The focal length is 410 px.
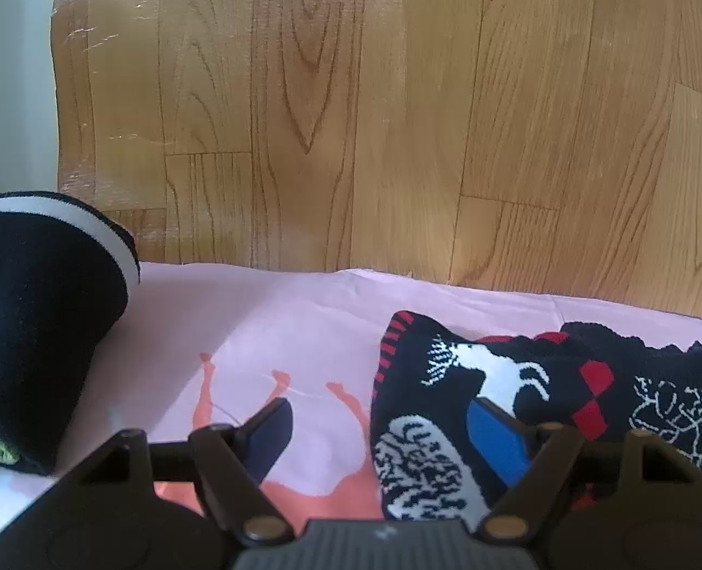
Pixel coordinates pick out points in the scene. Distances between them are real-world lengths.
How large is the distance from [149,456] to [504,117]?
289mm

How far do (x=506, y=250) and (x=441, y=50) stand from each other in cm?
16.2

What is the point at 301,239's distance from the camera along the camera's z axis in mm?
330

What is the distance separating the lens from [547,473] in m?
0.070

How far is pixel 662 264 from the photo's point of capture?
28.4cm

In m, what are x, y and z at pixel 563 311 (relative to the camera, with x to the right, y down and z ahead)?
(0.166, 0.019, 0.292)

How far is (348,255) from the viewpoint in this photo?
33.2 cm

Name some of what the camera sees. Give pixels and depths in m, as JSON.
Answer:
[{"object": "wooden board", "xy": [403, 98], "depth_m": 0.271}, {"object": "sheet", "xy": [277, 329], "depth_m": 0.253}, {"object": "garment", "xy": [435, 399], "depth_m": 0.174}]

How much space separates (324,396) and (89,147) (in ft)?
1.051

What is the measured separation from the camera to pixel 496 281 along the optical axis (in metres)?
0.321

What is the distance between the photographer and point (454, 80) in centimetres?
25.8

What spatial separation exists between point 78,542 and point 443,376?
0.536ft

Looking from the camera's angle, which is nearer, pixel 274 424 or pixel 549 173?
pixel 274 424

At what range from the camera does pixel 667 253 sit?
27.9 centimetres

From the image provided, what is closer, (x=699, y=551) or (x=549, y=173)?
(x=699, y=551)

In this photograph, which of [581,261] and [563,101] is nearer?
[563,101]

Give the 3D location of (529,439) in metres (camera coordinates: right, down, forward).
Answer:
(0.047, 0.041, 0.096)

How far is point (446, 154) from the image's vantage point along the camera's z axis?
285mm
